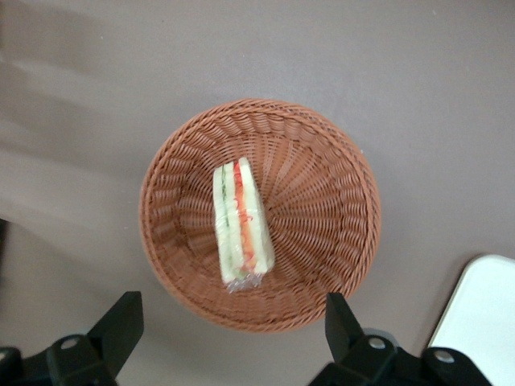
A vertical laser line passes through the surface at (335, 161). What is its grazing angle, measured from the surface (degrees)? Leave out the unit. 24
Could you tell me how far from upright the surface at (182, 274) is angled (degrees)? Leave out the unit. 34
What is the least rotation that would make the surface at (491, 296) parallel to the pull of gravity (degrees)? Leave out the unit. 88
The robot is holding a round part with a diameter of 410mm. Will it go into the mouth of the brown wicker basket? no
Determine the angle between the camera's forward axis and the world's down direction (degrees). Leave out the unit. 11
